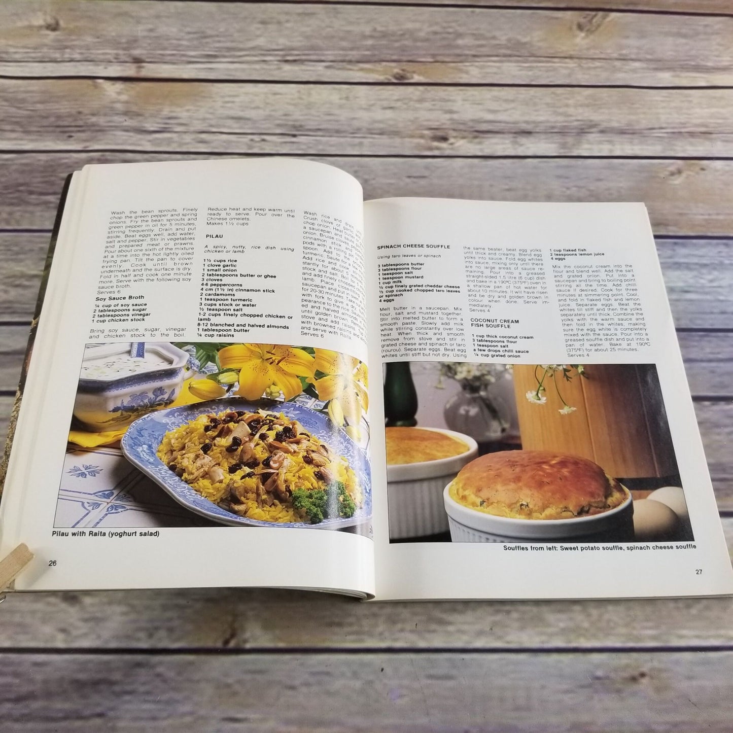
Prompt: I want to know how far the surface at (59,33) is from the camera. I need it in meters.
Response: About 0.718 m.

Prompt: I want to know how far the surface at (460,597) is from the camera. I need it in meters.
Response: About 0.507 m.

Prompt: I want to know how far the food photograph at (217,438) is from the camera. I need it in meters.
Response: About 0.518 m.

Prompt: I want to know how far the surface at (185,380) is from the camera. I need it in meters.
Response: About 0.534 m.

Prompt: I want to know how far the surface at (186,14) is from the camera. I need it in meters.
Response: About 0.731 m.

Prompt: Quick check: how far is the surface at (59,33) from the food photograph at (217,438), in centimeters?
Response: About 39.4 cm.

